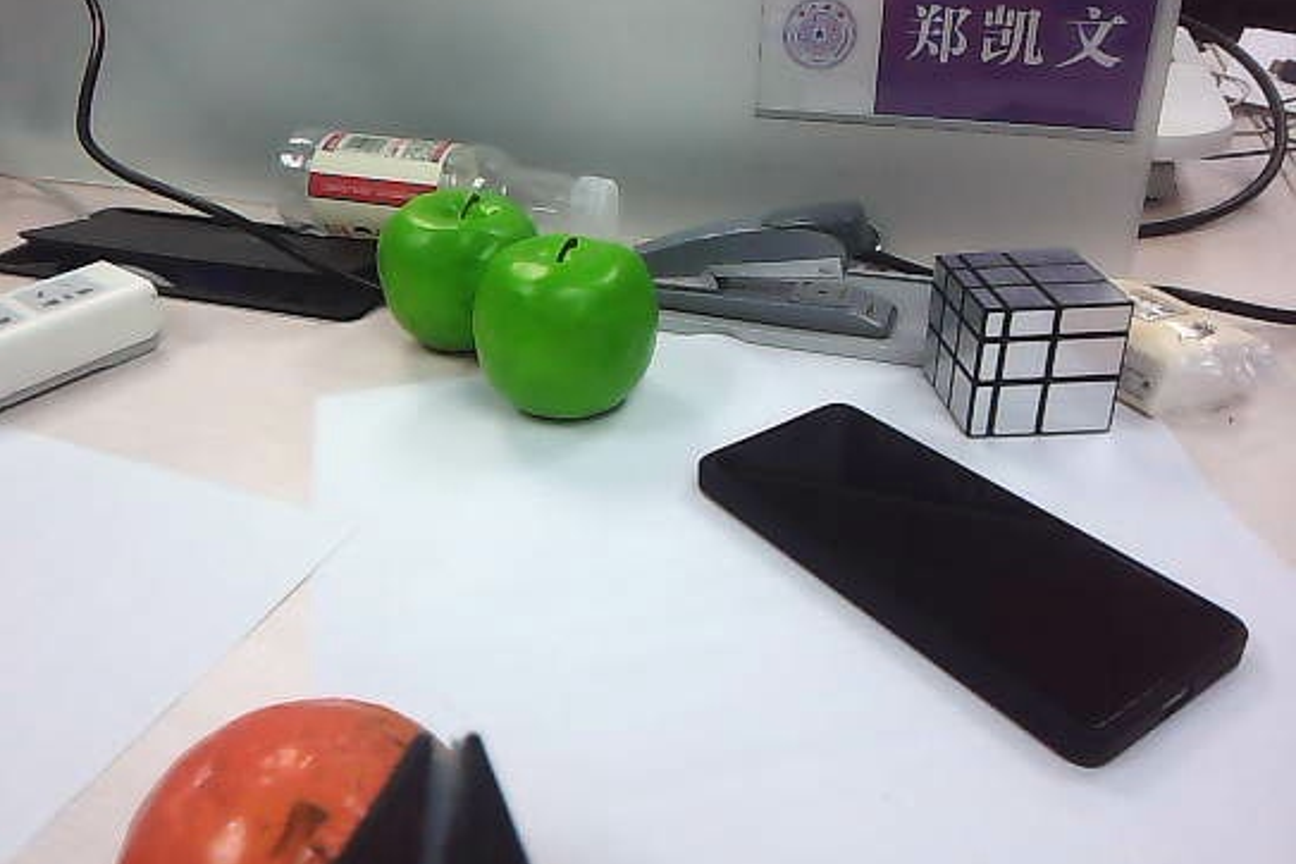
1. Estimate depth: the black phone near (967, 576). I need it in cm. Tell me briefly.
The black phone near (967, 576) has a depth from the camera of 34.8 centimeters.
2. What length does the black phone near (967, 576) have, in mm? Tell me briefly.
Physically, the black phone near (967, 576) is about 169 millimeters in length.
